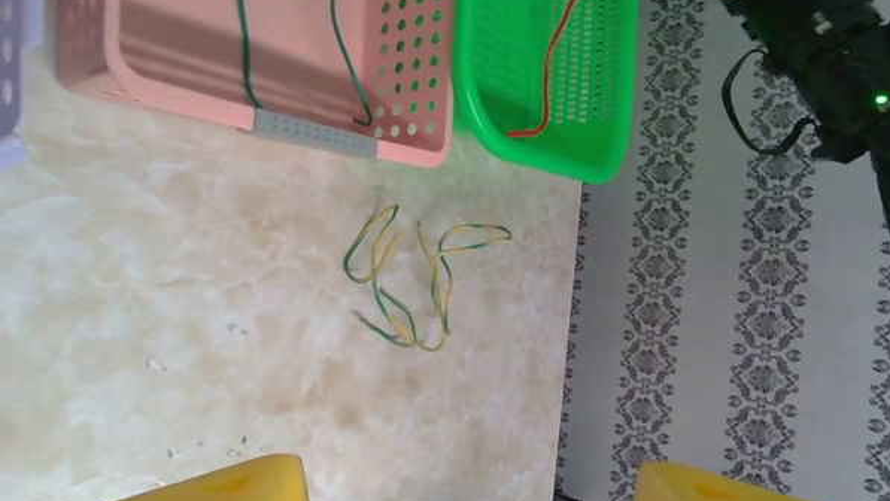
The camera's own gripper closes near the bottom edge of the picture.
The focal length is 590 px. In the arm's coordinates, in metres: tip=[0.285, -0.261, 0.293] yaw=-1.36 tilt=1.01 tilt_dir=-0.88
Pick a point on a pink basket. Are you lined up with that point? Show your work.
Pink basket: at (151, 36)
Going straight down, the gripper lands: left of the image
Gap right in the image ≈ 0.084 m
Gap up in the image ≈ 0.148 m
Image right, in the arm's axes = (cos(yaw), sin(yaw)) = (cos(-1.36), sin(-1.36)) = (0.209, -0.978)
Image up, in the arm's axes = (-sin(yaw), cos(yaw)) = (0.978, 0.209)
Move = gap right × image right + gap up × image up = 0.084 × (0.209, -0.978) + 0.148 × (0.978, 0.209) = (0.162, -0.051) m
Goal = tip + move = (0.285, -0.261) + (0.162, -0.051) = (0.447, -0.312) m
Length of the move = √(0.162² + (-0.051)²) = 0.170 m
Lined up (within 0.02 m)? 0.170 ≥ 0.02, so no
